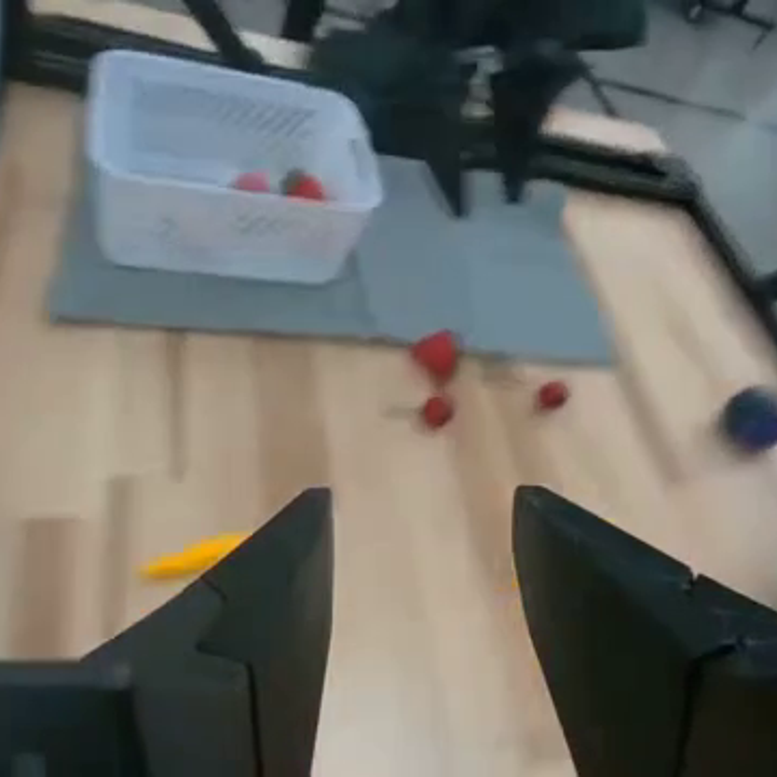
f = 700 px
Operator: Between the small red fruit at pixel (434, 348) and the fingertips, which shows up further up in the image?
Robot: The small red fruit at pixel (434, 348)
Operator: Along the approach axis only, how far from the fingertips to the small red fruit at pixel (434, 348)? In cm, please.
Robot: Approximately 39.5 cm
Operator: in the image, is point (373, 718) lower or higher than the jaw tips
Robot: Lower
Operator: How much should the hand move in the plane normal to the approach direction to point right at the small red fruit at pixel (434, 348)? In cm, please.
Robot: Right: 4.4 cm / down: 9.4 cm
